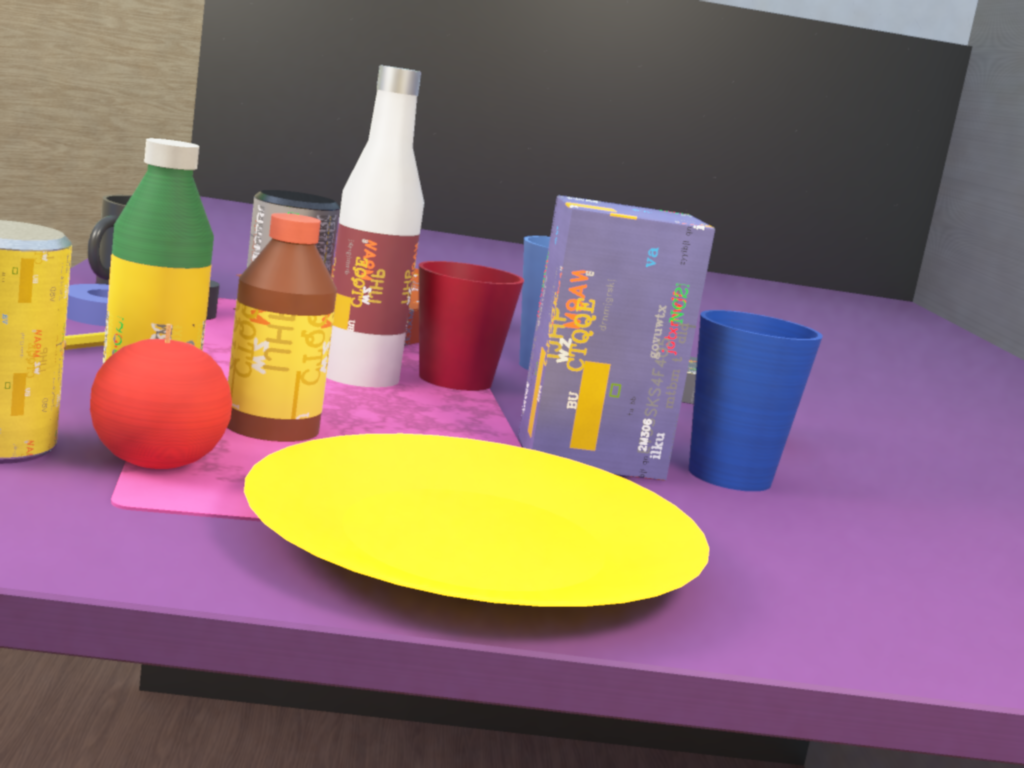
**I need to know: is the plate at (476, 519) nearer the camera than the cup at (464, 322) is?
A. No
B. Yes**
B. Yes

**Tell me the distance from the viewpoint to the box at (614, 335).
A. 32.2 in
B. 17.2 in**
A. 32.2 in

**Where along the depth axis is the bottle at (161, 254), counting from the camera?
A. 29.4 in
B. 13.4 in
C. 140.8 in
D. 64.3 in**
A. 29.4 in

**How far into the scene is point (987, 427), counting from the camera?
A. 11.3 in
B. 46.0 in
C. 22.8 in**
B. 46.0 in

